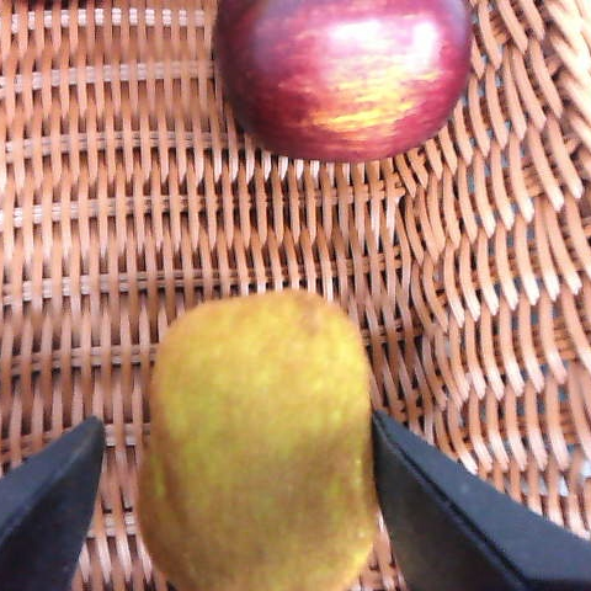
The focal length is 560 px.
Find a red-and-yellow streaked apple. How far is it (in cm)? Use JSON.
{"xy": [346, 68], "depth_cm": 13.0}
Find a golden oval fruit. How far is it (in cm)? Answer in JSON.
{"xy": [260, 443], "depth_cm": 10.9}
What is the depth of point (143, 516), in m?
0.119
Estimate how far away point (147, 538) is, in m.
0.118
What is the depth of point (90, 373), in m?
0.158
